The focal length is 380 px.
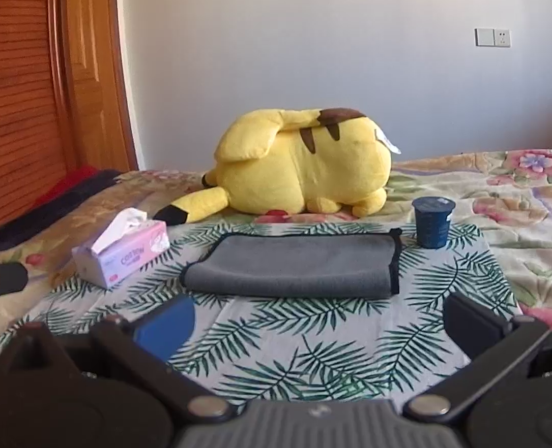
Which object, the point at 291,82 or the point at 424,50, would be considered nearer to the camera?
the point at 424,50

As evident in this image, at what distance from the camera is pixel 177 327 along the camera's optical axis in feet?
0.38

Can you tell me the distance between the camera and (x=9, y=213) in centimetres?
81.0

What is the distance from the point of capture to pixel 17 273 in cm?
19.2

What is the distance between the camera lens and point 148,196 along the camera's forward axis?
3.200 ft

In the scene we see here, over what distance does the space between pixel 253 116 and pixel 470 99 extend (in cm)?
121.3

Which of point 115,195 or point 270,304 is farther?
point 115,195

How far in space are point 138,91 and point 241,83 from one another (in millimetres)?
650

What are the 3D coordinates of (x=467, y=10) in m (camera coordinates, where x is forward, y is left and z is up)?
(1.333, -0.835, 0.963)

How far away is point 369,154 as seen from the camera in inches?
28.67

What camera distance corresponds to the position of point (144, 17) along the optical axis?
178.6cm

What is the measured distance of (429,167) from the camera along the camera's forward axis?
937 mm

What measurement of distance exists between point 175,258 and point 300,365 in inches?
13.21

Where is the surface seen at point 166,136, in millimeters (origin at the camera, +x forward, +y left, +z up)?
(2037, 627, 485)

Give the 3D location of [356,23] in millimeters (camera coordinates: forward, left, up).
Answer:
(1516, -349, 918)

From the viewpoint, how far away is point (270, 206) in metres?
0.79

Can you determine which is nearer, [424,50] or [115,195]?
[115,195]

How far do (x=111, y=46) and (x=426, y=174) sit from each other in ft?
5.86

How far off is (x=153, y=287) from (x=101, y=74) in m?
1.68

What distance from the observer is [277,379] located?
346 mm

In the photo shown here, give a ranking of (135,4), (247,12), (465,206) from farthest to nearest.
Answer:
(135,4) → (247,12) → (465,206)

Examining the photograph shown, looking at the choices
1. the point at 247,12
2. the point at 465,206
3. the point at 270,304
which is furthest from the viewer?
the point at 247,12

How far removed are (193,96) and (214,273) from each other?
1.61 m
